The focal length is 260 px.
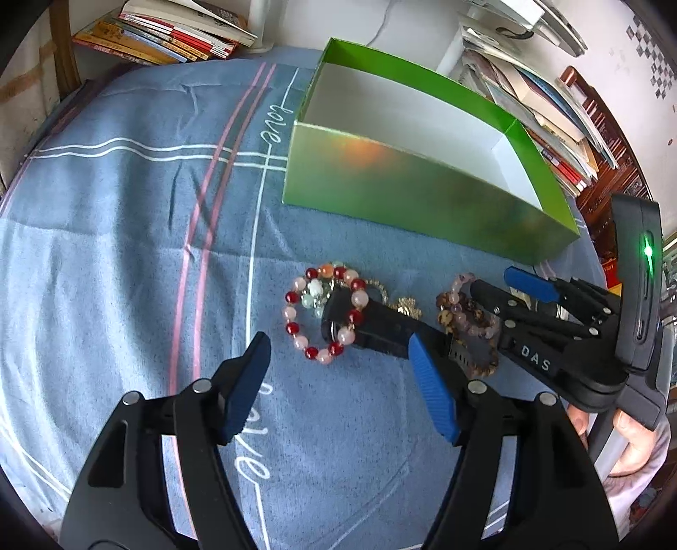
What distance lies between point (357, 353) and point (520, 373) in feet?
0.514

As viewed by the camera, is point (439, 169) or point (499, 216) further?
point (499, 216)

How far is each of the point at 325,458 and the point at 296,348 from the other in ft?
0.229

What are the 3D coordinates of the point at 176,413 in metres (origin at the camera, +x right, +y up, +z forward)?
(-0.046, -0.041, 0.055)

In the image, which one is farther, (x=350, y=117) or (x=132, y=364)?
(x=350, y=117)

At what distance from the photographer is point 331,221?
0.616ft

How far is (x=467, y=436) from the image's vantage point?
2.09 inches

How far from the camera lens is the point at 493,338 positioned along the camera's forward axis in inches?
6.98

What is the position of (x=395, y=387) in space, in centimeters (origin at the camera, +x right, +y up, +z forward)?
(3.6, -7.5, 15.0)

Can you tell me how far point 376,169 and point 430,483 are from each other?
21.0 cm

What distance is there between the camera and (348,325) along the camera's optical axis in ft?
0.433

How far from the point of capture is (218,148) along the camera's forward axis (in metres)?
0.191

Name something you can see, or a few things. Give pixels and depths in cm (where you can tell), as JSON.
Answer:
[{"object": "red-and-pink bead bracelet", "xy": [295, 330]}, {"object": "open green box", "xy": [405, 198], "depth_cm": 16.6}, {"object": "black watch", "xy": [372, 325], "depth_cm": 13.3}]

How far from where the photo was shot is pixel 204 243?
156 millimetres

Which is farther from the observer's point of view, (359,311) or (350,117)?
(350,117)

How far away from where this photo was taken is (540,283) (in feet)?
0.543

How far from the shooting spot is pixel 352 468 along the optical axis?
12.1 cm

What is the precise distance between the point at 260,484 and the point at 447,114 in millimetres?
412
